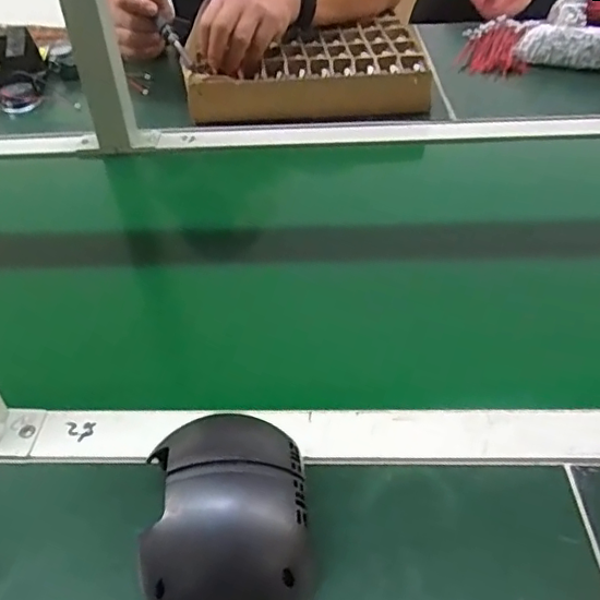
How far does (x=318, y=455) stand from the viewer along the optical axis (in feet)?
1.299

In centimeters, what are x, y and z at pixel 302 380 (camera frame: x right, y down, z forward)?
(0.4, 12.3, 93.8)

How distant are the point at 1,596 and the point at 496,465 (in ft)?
0.994

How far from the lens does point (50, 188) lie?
0.746 metres

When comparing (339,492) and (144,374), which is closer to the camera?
(339,492)

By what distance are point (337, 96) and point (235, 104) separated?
5.06 inches

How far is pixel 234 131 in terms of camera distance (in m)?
0.769

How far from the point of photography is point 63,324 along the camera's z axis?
0.745 metres

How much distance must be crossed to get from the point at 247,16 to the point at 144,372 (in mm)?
473

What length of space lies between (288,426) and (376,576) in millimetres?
115

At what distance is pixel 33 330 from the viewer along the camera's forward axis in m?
0.713

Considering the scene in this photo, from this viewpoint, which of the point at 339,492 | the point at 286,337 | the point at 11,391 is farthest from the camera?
the point at 286,337

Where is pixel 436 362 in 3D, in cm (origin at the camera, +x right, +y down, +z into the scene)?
(20.3, 9.4, 92.1)

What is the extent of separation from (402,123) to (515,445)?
1.610 ft

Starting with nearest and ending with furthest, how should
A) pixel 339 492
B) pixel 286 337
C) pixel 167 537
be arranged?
pixel 167 537
pixel 339 492
pixel 286 337

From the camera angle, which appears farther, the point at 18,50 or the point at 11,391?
the point at 18,50

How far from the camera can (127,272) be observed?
788 mm

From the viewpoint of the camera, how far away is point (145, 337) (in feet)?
2.735

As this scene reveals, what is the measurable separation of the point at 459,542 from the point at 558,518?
0.206 ft

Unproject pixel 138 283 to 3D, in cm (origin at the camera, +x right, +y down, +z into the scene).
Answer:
(-21.4, -2.2, 80.4)

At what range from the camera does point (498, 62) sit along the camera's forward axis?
888 millimetres

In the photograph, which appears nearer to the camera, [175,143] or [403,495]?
[403,495]

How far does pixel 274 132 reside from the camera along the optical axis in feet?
2.524
